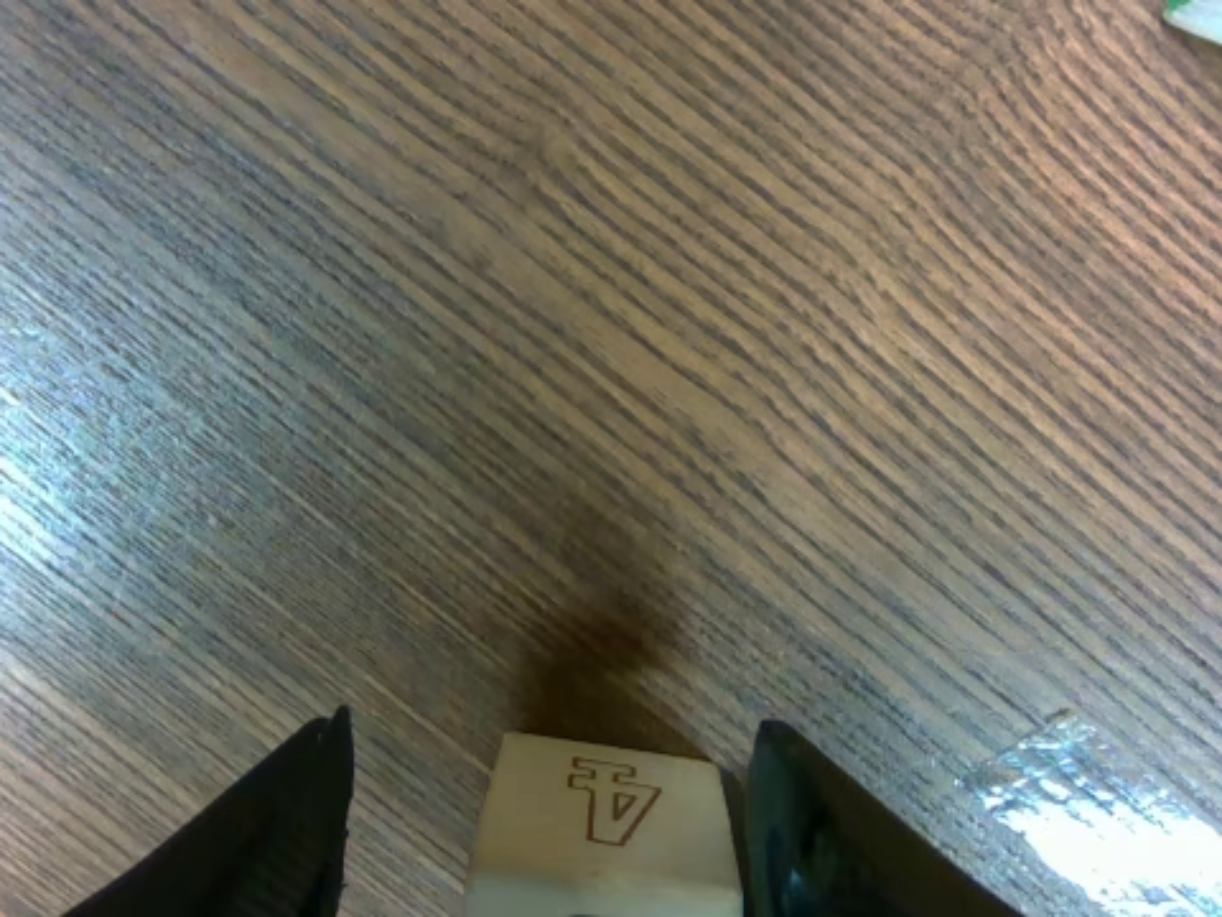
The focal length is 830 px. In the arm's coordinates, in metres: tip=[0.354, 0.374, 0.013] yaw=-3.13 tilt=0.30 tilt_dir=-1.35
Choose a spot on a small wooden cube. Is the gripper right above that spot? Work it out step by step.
Small wooden cube: pixel (604, 831)
Spot straight below the gripper: (559, 682)
Offset right in the image ≈ 0.006 m
Offset up in the image ≈ -0.009 m
Image right, in the arm's axes = (cos(yaw), sin(yaw)) = (cos(-3.13), sin(-3.13)) = (-1.000, -0.012)
Image up, in the arm's axes = (-sin(yaw), cos(yaw)) = (0.012, -1.000)
Move = offset right × image right + offset up × image up = 0.006 × (-1.000, -0.012) + (-0.009) × (0.012, -1.000) = (-0.006, 0.009) m
Target = tip + move = (0.354, 0.374) + (-0.006, 0.009) = (0.348, 0.383) m
Length of the move = √((-0.006)² + 0.009²) = 0.011 m
Lined up (within 0.02 m)? 0.011 < 0.02, so yes
